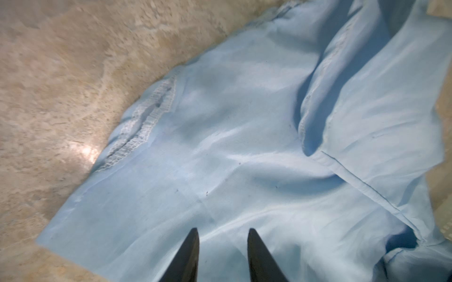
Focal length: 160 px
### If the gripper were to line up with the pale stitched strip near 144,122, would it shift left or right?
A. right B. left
B. left

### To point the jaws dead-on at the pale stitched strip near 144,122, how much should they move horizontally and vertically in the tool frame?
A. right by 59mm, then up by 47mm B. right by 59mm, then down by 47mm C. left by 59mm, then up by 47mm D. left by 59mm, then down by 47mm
C. left by 59mm, then up by 47mm

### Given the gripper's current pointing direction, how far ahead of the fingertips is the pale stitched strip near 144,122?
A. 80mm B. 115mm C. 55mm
C. 55mm

